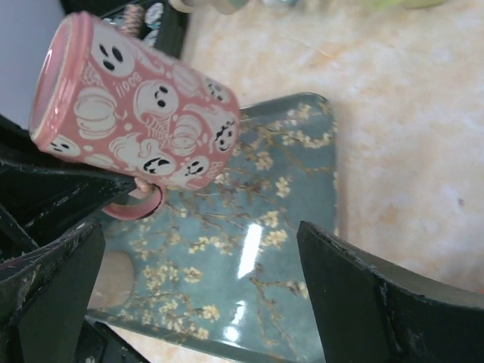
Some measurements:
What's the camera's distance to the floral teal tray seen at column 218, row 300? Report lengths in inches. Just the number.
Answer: 15.8
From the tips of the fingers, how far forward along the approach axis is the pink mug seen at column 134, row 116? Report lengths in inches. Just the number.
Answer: 2.8
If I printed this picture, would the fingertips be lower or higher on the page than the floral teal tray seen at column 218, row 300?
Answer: higher
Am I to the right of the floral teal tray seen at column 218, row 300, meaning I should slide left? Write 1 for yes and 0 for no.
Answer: 0
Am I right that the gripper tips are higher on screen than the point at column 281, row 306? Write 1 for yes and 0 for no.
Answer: 1
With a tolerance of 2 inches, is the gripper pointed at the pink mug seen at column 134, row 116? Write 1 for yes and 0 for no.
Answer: 1
